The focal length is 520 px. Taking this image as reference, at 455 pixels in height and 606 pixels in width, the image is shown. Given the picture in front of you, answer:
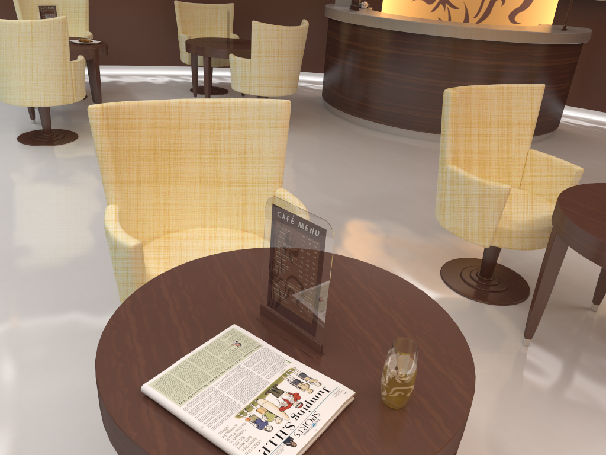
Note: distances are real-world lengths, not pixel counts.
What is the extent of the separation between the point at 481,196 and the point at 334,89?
3.76 m

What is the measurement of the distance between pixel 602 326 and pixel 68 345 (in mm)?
2485

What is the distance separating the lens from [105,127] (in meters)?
1.76

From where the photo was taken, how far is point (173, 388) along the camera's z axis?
105 centimetres

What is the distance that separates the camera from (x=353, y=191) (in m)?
3.94

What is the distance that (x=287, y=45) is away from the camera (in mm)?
4803

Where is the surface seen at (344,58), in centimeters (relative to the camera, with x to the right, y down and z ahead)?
(44, -178, 556)

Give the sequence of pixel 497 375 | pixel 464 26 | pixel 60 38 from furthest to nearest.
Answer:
pixel 464 26, pixel 60 38, pixel 497 375

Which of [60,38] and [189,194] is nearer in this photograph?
[189,194]

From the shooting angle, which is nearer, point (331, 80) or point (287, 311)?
point (287, 311)

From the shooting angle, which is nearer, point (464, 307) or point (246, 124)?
point (246, 124)

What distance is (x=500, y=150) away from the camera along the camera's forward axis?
9.47 feet

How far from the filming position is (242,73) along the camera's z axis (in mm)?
4930

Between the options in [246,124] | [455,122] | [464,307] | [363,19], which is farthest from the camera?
[363,19]

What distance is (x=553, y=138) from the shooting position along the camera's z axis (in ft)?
18.8

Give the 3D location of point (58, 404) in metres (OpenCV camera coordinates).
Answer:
(-0.88, 0.64, 1.90)

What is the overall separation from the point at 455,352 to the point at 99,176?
3.24 meters

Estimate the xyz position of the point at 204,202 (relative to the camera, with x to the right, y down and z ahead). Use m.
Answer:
(-0.41, -0.10, 2.18)

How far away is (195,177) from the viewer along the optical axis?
213 cm

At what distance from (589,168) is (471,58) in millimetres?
1487

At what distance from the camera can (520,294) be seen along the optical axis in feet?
9.11

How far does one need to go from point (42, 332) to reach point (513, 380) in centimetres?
200

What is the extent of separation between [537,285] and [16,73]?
12.6 ft
